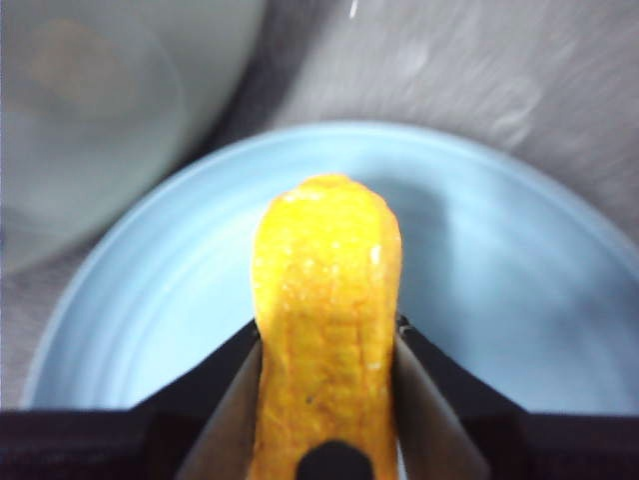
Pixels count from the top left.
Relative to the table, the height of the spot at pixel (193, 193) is 0.023 m.
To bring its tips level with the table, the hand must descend 0.021 m.
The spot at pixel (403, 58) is 0.000 m above the table.
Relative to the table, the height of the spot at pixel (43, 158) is 0.065 m.
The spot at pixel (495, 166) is 0.022 m above the table.
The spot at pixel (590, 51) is 0.000 m above the table.
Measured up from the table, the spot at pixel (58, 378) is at 0.021 m.
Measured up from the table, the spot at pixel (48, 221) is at 0.047 m.
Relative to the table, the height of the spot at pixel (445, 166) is 0.018 m.
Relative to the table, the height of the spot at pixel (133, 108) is 0.054 m.
